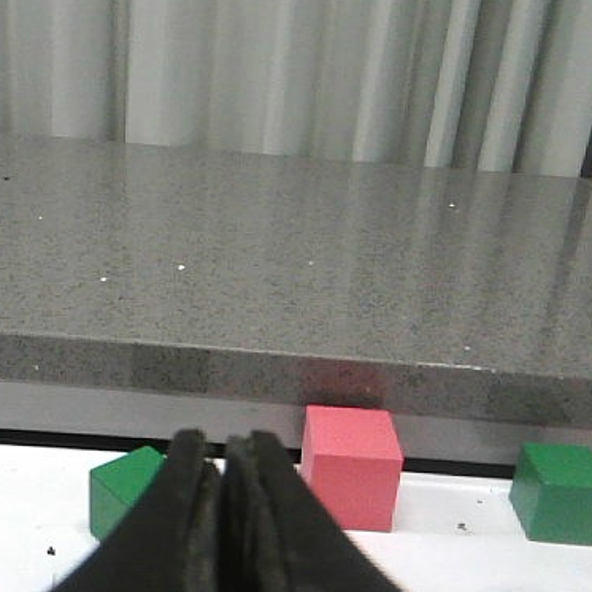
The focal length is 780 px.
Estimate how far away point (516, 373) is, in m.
0.56
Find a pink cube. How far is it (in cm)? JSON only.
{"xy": [351, 456], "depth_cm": 50.8}
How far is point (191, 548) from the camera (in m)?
0.09
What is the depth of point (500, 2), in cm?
106.9
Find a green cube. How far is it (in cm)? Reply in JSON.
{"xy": [562, 489], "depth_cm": 51.8}
